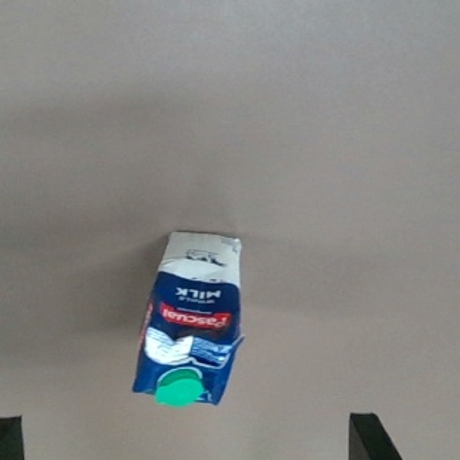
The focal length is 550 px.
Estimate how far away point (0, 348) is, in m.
0.60
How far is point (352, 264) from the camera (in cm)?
59.1
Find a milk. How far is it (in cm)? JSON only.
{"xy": [188, 336], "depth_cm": 38.9}
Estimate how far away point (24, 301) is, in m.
0.59
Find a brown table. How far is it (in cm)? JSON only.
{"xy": [447, 93], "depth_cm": 53.7}
